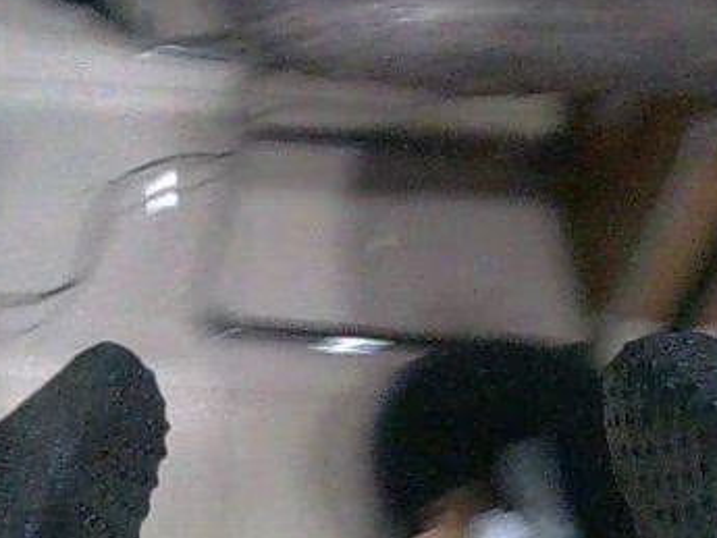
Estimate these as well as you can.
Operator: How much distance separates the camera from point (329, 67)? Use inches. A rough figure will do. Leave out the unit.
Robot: 28
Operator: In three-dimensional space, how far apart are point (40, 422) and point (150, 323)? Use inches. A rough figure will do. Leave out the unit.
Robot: 37
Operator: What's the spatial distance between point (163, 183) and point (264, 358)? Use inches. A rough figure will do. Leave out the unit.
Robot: 13
